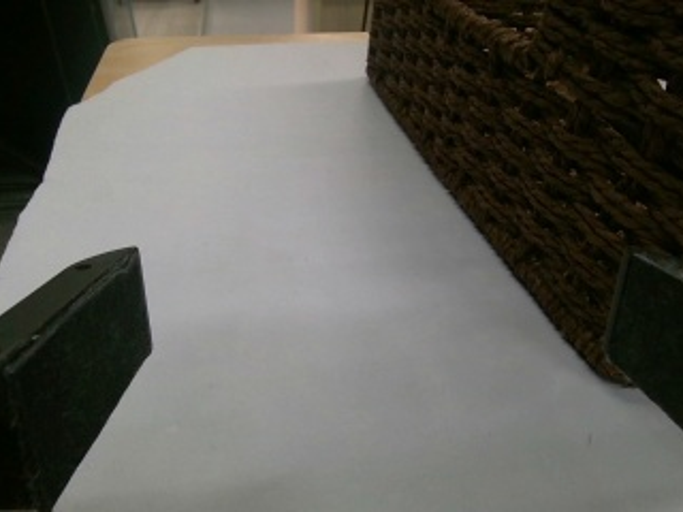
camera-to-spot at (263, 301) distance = 19 cm.
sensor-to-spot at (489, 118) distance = 20 cm.
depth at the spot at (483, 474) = 14 cm.
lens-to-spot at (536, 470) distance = 14 cm.
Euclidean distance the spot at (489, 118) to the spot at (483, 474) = 14 cm.
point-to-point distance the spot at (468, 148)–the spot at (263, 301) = 12 cm.
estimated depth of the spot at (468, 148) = 22 cm.
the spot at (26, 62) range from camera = 121 cm.
